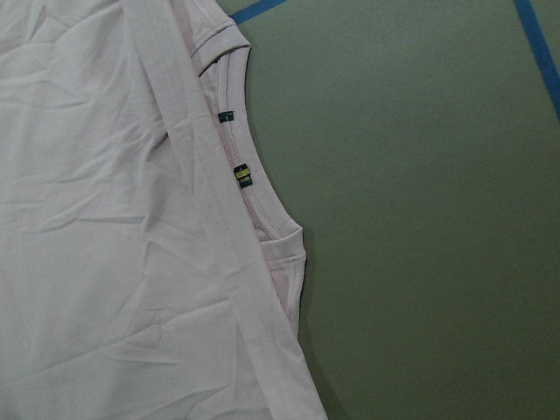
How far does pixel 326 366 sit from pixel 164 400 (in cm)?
14.6

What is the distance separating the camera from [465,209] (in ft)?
0.957

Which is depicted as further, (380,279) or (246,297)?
(246,297)

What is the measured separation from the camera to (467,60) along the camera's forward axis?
0.288 meters

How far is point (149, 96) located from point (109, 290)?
0.567 feet

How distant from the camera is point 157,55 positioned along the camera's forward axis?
0.335 meters

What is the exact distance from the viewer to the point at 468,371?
29.4 centimetres

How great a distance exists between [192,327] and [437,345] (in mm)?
195

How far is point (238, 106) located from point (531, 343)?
0.279 meters

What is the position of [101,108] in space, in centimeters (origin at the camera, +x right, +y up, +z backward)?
(-15.6, 8.8, -35.3)

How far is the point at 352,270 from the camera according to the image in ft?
1.022

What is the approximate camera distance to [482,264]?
0.952 ft

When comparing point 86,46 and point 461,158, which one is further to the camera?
point 86,46

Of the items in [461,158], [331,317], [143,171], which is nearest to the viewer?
[461,158]

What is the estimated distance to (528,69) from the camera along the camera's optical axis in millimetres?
279

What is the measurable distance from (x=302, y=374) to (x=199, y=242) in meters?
0.134

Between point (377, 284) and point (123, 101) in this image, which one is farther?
point (123, 101)

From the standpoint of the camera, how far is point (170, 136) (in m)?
0.335

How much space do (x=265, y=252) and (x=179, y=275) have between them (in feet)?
0.257

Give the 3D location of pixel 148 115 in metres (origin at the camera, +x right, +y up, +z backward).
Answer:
(-0.112, 0.079, -0.342)

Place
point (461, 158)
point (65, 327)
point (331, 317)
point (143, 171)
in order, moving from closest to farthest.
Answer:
point (461, 158) → point (331, 317) → point (143, 171) → point (65, 327)

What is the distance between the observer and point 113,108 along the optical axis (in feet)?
1.150

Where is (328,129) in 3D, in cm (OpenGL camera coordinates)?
(3.7, 6.1, -31.2)
